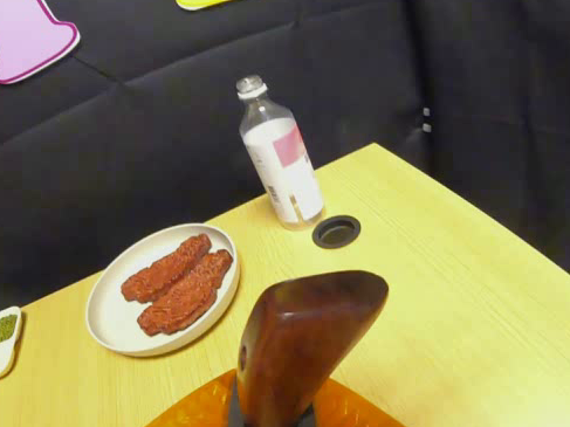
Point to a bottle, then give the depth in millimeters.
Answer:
[279,157], 387 millimeters

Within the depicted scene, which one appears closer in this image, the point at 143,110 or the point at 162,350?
the point at 162,350

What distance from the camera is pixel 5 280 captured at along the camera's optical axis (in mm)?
526

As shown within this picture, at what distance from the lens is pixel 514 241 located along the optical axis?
1.043 feet

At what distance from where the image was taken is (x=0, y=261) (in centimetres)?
51.0

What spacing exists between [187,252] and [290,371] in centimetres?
38.2

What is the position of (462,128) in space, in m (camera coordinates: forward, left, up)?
(0.708, -0.379, 0.204)

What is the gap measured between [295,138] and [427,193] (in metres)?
0.18

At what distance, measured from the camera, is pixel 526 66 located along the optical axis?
0.50 meters

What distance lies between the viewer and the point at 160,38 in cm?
48.8

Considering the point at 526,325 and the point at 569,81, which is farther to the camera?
the point at 569,81

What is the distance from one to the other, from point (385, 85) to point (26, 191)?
704 mm

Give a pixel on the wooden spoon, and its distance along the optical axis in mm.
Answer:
[295, 339], 81 mm

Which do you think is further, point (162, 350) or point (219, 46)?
point (219, 46)

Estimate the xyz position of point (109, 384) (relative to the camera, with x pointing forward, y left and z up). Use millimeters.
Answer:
(314, 178, -201)

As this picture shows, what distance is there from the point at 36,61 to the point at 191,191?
1.173ft

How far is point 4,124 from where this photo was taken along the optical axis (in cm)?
42.7

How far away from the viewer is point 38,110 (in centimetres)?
44.7

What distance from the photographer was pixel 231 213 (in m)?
0.54
